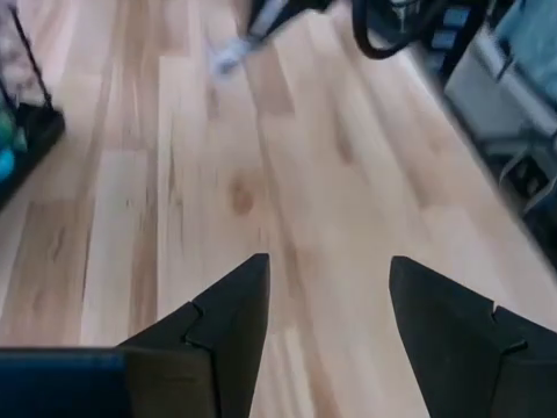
Is the spot at pixel x=305, y=334 more than 0.1 m from where the picture was taken? Yep.
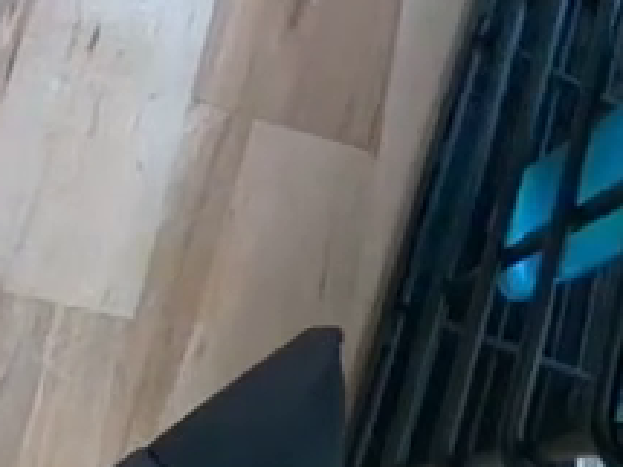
Is the spot at pixel x=4, y=271 more than 0.4 m from where the picture was taken? Nope.
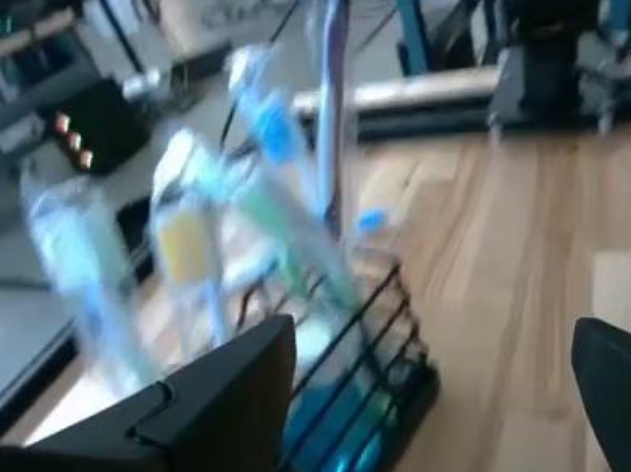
Is the spot at pixel x=554, y=45 more than 0.3 m from where the picture was taken? Yep.
